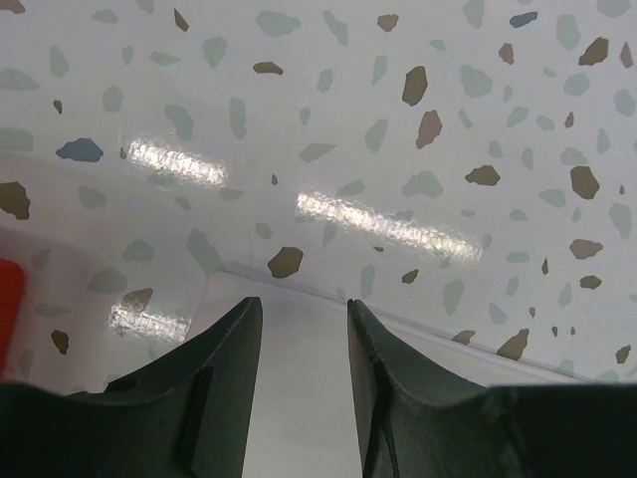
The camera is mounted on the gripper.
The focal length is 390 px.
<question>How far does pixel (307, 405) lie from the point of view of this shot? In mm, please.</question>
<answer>Depth: 208 mm.</answer>
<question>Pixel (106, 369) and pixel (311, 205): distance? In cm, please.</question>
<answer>Just about 13.1 cm.</answer>
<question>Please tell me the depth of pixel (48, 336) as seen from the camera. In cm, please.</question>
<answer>Its depth is about 18.6 cm.</answer>
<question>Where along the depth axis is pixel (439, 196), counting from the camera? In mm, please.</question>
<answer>Close to 206 mm.</answer>
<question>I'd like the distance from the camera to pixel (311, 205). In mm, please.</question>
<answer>Approximately 197 mm.</answer>
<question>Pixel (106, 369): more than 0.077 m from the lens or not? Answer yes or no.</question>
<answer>Yes</answer>
